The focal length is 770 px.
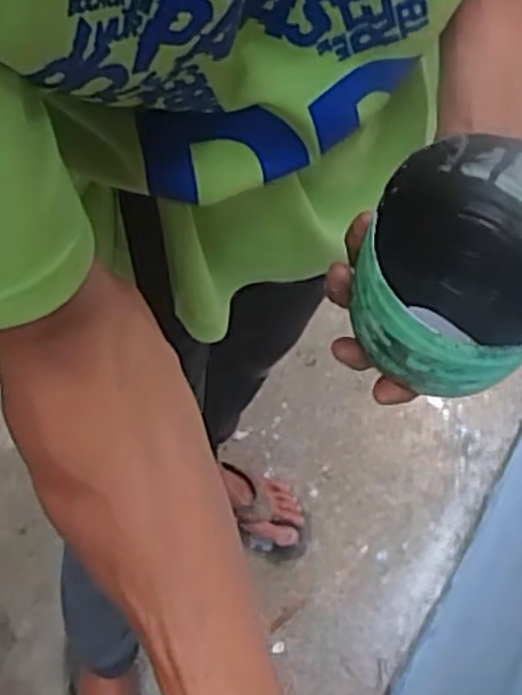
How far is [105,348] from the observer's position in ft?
1.181

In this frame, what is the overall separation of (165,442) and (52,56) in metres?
0.196

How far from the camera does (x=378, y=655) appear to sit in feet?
3.820

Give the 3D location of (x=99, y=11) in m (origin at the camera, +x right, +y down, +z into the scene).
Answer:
(-0.054, -0.111, 0.246)

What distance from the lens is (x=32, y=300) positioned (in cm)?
29.3

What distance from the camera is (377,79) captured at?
0.404 m

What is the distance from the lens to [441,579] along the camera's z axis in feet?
4.025

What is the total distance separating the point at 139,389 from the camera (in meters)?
0.371

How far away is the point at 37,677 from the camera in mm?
1135

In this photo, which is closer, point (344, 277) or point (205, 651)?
point (205, 651)

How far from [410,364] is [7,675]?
0.992 m

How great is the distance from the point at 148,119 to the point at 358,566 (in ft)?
3.169

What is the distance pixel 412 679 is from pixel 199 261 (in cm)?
78.0

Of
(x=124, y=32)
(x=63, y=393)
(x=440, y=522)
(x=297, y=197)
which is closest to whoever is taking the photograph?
(x=124, y=32)

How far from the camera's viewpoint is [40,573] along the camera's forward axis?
3.947 ft

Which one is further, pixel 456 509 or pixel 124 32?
pixel 456 509

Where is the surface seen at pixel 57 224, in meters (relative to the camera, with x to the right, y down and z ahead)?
(-0.074, -0.045, 0.278)

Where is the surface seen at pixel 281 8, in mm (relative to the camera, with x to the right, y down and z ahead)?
(10, -156, 342)

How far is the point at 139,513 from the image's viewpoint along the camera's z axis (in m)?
0.357

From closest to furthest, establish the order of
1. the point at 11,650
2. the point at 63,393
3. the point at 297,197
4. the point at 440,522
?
1. the point at 63,393
2. the point at 297,197
3. the point at 11,650
4. the point at 440,522

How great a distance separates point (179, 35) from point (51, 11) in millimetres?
64

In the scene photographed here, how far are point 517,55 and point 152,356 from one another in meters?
0.272

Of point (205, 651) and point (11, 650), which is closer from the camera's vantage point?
point (205, 651)
